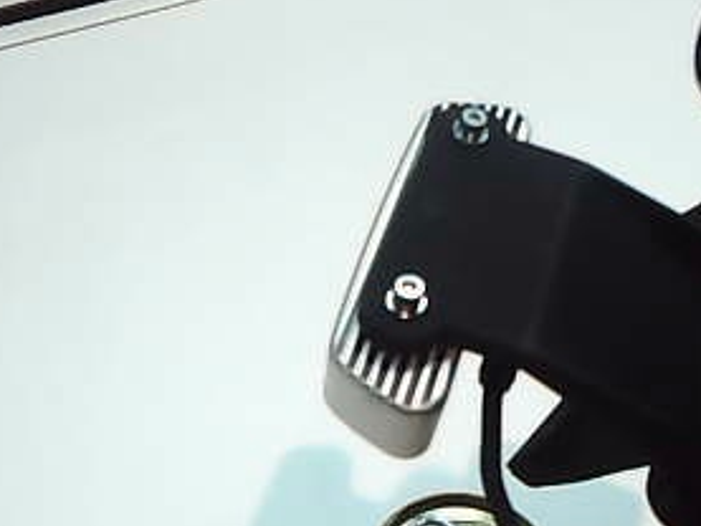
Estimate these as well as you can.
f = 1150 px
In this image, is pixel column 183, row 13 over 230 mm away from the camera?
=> Yes.
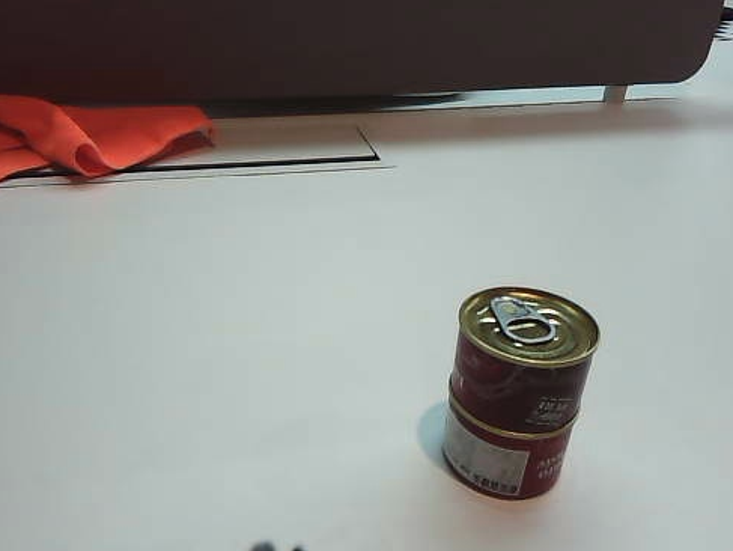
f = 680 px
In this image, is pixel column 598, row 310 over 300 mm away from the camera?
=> Yes.
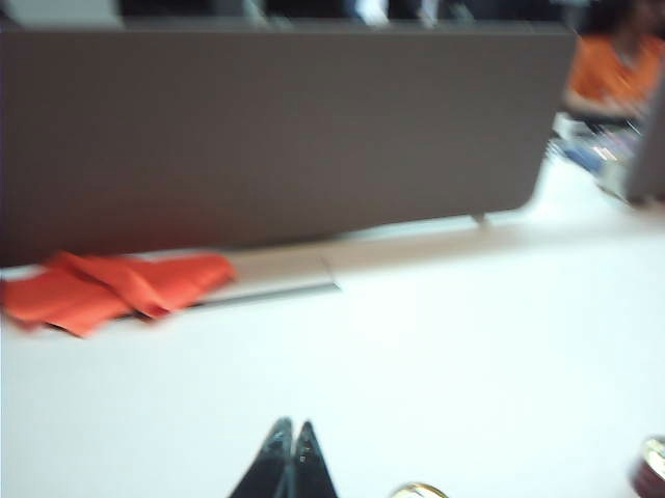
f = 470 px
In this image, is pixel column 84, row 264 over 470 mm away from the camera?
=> Yes.
